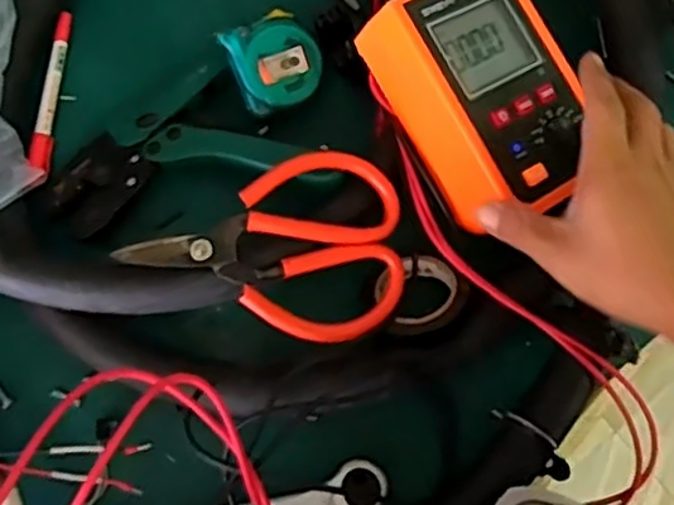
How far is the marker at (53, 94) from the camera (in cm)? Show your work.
Edge pixels: (62, 11), (37, 170)
Physical span parallel to the image plane ≈ 12.0 cm
Span in pixels = √((62 - 37)² + (170 - 11)²) = 161 px
Focal length ≈ 760 px
Depth = focal length × physical span / span in pixels = 760 × 12.0 / 161 = 56.6 cm
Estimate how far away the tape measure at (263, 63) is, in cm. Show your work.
Edge pixels: (261, 18), (299, 104)
Physical span parallel to the image plane ≈ 6.7 cm
Span in pixels = √((299 - 261)² + (104 - 18)²) = 94 px
Depth = focal length × physical span / span in pixels = 760 × 6.7 / 94 = 54.2 cm
